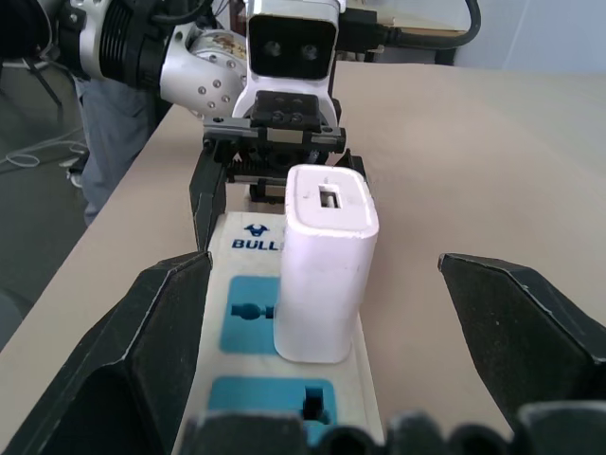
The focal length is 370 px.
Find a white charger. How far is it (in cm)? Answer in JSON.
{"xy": [331, 231], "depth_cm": 9.1}
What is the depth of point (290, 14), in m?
0.171
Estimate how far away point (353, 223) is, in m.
0.094
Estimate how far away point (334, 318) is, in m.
0.103
